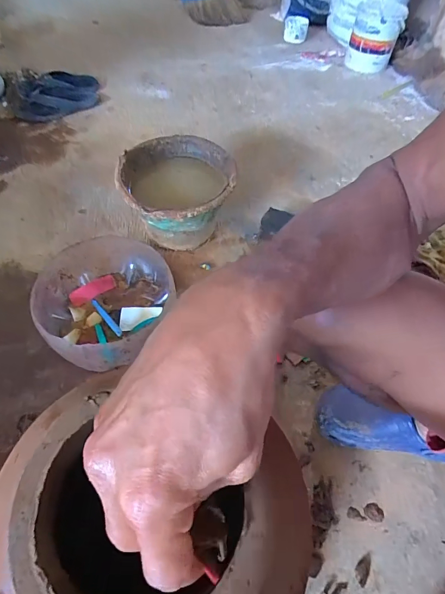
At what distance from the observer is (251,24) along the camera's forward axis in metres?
1.57

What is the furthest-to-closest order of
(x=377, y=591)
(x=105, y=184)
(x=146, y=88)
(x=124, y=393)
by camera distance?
(x=146, y=88), (x=105, y=184), (x=377, y=591), (x=124, y=393)

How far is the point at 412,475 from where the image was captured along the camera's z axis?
58.2 centimetres

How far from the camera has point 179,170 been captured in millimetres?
827

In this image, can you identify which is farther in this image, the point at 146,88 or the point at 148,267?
the point at 146,88

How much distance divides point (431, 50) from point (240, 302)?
160.1 centimetres

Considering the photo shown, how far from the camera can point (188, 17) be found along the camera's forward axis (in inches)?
71.53

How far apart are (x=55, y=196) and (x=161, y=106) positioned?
0.45 meters

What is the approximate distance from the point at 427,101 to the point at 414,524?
1267 millimetres

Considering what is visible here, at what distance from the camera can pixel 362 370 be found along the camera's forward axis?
0.36 m

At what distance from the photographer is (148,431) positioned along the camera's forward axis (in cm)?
14.9

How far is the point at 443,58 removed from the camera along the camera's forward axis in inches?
50.45

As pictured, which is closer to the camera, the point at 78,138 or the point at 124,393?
the point at 124,393

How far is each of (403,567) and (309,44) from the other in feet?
5.75

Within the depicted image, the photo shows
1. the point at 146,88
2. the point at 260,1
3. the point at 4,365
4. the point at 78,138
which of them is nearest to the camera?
the point at 4,365

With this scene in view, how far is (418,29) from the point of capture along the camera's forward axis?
1271mm

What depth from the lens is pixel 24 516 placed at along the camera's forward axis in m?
0.19

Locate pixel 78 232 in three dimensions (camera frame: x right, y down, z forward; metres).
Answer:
(-0.363, -0.161, 0.891)

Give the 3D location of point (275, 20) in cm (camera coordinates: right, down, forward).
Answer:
(24.7, -128.4, 164.6)

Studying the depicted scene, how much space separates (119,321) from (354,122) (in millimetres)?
992

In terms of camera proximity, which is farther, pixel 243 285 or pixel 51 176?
pixel 51 176

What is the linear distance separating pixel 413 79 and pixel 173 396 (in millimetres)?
1558

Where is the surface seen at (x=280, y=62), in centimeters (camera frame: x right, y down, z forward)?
(23.8, -95.2, 143.9)
